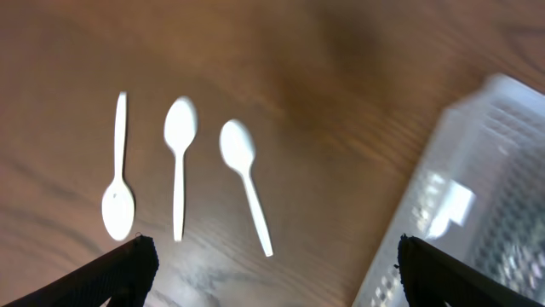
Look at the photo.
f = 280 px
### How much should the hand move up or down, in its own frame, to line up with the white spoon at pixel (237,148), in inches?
down: 2.8

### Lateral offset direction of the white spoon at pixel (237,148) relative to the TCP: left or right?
left

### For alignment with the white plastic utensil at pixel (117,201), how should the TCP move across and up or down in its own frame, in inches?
left: 7.3, down: 4.8

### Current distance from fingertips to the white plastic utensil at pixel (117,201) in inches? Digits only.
11.7

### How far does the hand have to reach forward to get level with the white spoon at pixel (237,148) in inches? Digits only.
9.3

